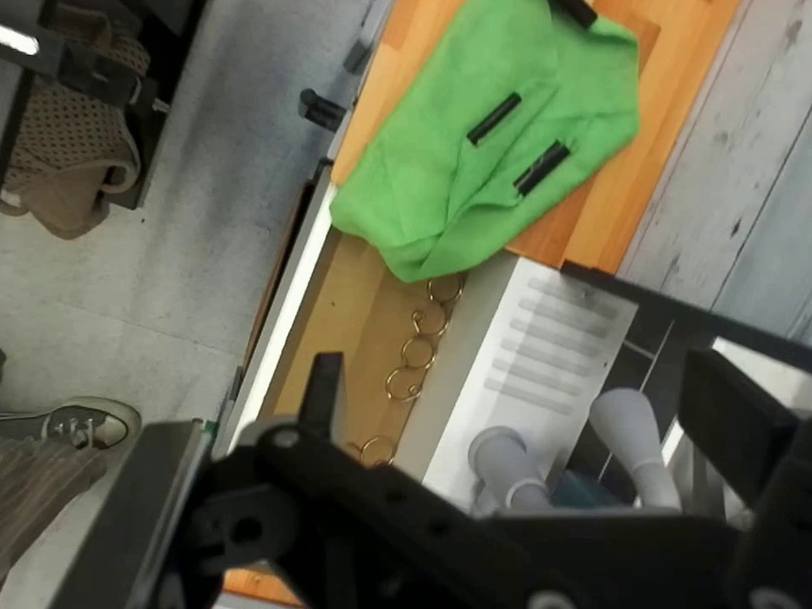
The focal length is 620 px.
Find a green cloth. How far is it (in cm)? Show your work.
Pixel: (428, 201)
Opposite edges: (412, 85), (569, 192)
Size in the image = √((569 − 412)² + (192 − 85)²) = 190 px
Actual size ≈ 13.7 cm
Depth = focal length × actual size / size in the image = 620 × 13.7 / 190 = 44.7 cm
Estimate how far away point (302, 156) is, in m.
1.014
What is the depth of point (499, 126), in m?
0.437
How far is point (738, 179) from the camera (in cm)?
43.1
